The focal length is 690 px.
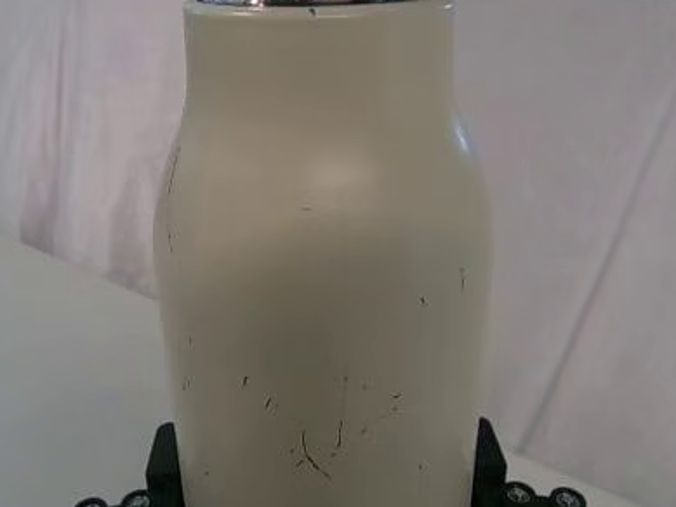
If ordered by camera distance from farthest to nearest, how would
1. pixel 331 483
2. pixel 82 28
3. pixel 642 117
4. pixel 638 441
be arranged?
pixel 82 28, pixel 638 441, pixel 642 117, pixel 331 483

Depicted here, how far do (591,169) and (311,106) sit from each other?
15.24 inches

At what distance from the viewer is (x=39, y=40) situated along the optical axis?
2.206ft

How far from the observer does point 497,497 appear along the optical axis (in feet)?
0.512

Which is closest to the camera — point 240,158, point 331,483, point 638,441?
point 240,158

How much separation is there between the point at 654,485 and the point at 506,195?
22.1 cm

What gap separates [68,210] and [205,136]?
2.116ft

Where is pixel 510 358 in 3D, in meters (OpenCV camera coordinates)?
(0.124, 0.076, 0.508)

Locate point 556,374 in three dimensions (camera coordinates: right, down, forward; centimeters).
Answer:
(15.3, 8.4, 49.4)

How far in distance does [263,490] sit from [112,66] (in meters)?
0.582

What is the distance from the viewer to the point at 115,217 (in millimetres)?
675

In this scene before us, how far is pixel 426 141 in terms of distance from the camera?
0.115 m

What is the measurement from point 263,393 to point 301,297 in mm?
23

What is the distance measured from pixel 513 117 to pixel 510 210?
0.065 meters

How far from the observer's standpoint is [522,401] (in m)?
0.510

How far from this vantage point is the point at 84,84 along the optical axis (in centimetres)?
65.6

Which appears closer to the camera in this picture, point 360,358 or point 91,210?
point 360,358

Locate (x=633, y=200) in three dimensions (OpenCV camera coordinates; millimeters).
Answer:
(189, -34, 447)

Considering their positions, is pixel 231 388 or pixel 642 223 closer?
pixel 231 388

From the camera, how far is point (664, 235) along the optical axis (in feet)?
1.456

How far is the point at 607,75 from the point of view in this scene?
438mm

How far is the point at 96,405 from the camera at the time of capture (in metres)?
0.439

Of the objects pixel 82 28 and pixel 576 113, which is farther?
pixel 82 28
